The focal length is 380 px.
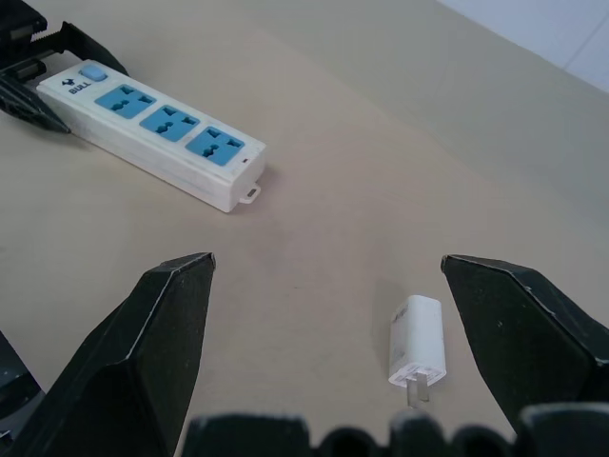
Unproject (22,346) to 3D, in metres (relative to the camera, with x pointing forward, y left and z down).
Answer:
(0.204, 0.153, 0.065)

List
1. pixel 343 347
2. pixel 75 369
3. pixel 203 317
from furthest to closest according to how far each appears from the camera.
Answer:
pixel 343 347
pixel 203 317
pixel 75 369

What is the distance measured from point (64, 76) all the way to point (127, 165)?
0.080 m

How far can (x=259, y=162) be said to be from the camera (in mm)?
294

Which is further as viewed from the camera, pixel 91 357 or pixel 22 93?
pixel 22 93

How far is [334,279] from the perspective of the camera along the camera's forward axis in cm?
27.7

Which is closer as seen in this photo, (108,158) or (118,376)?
(118,376)

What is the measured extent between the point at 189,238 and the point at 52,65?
0.216 meters

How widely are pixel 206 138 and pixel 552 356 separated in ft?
0.846

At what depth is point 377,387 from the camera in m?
0.236

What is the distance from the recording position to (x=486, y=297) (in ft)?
0.268

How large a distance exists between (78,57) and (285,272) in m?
0.283

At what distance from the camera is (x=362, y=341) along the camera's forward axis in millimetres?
253

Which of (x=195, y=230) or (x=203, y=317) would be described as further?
(x=195, y=230)

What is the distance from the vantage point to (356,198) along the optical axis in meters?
0.336

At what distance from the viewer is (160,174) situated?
0.933ft

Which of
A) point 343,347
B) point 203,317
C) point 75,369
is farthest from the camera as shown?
point 343,347

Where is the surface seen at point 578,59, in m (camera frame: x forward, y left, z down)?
(0.568, -0.425, -0.257)

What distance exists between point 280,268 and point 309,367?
71 millimetres

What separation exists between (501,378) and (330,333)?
0.180 meters

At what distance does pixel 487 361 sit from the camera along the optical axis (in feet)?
0.267

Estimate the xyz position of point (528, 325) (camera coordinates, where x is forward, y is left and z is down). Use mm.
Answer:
(69, -42, 18)

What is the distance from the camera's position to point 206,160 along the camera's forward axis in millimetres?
266
